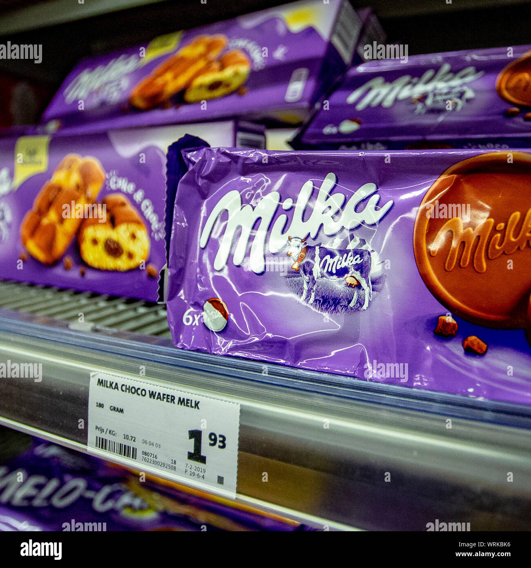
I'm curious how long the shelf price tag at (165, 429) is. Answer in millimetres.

67 mm

